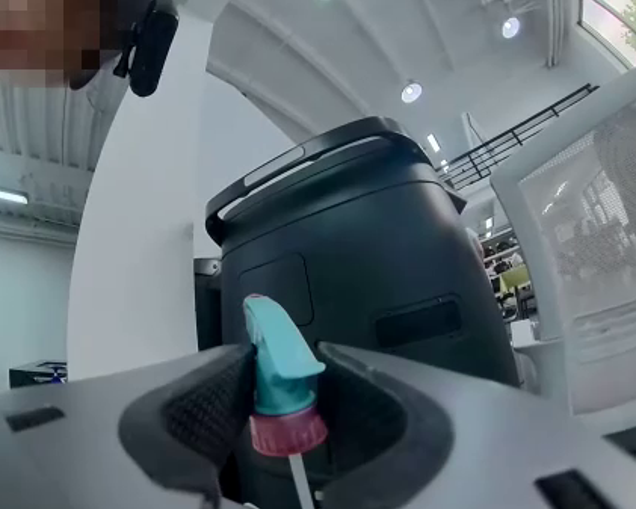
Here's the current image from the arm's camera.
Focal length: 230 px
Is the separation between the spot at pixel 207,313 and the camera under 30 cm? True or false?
false
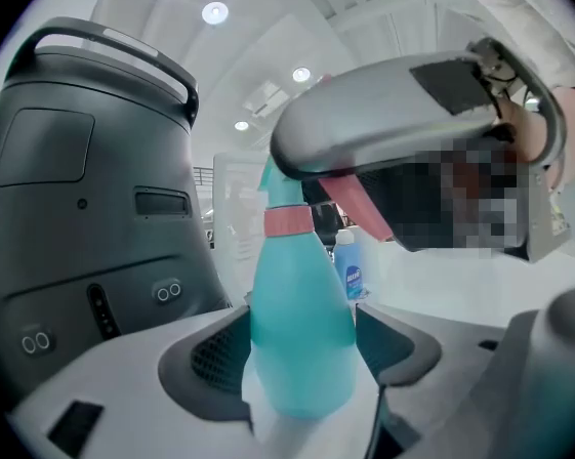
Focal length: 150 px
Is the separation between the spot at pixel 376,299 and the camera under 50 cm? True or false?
true
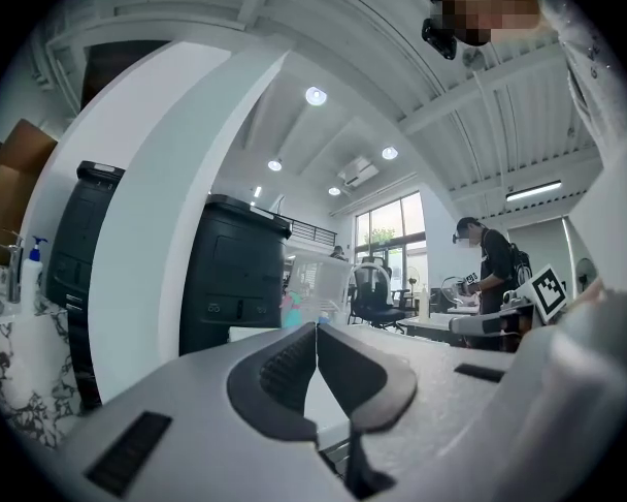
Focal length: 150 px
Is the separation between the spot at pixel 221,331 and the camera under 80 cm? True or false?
true
